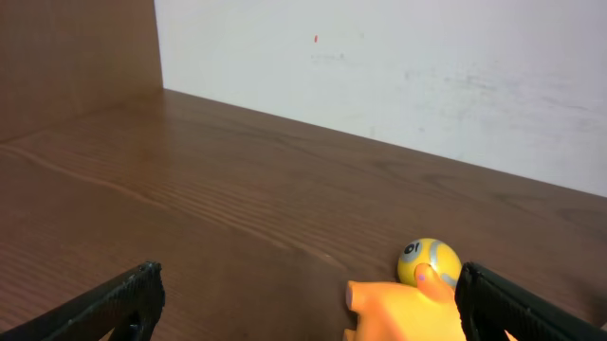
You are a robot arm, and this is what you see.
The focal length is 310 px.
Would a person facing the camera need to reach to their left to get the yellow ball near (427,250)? yes
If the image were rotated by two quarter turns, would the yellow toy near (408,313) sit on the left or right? left
